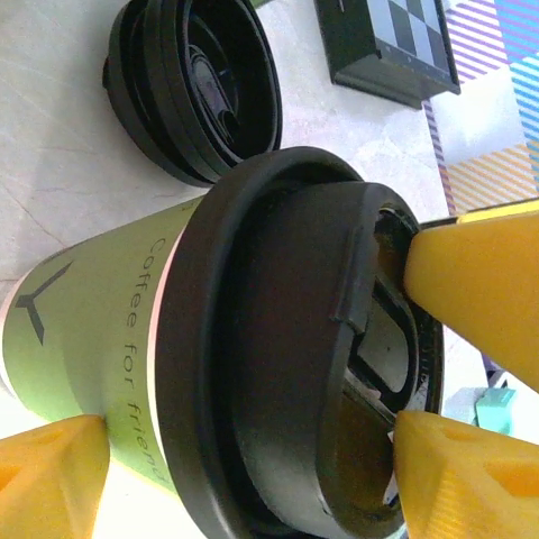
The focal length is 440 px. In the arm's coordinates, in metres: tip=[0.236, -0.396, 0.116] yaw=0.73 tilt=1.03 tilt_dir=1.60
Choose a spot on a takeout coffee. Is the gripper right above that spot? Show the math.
Takeout coffee: at (115, 337)
Going straight down, the gripper lands at: (246, 437)
Gap right in the image: about -0.026 m
Gap up in the image: about 0.021 m
Image right, in the arm's axes = (cos(yaw), sin(yaw)) = (cos(0.73), sin(0.73)) = (0.745, 0.667)
Image up, in the arm's axes = (-sin(yaw), cos(yaw)) = (-0.667, 0.745)
Move = gap right * image right + gap up * image up = -0.026 * (0.745, 0.667) + 0.021 * (-0.667, 0.745) = (-0.033, -0.002) m
New position = tip + move = (0.236, -0.396) + (-0.033, -0.002) = (0.203, -0.398) m
Distance to move = sqrt((-0.033)^2 + (-0.002)^2) = 0.033 m
Lined up (within 0.02 m)? 0.033 >= 0.02, so no
